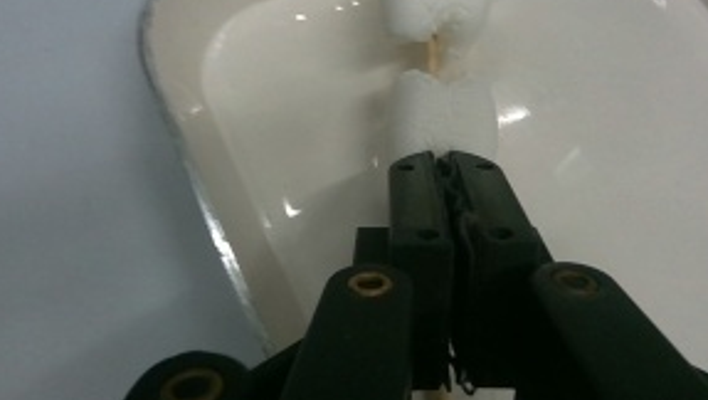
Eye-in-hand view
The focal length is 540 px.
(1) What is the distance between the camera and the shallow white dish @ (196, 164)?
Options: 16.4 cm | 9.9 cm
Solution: 9.9 cm
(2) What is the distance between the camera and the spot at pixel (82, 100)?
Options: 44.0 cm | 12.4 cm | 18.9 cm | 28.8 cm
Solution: 12.4 cm
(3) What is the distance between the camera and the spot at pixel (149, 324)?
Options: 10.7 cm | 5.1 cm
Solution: 10.7 cm
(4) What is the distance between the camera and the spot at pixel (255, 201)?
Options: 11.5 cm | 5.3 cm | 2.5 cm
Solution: 11.5 cm
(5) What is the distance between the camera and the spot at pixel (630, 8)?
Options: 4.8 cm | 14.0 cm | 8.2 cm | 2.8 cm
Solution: 14.0 cm
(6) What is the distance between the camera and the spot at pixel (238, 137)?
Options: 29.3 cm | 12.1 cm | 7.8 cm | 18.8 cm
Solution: 12.1 cm
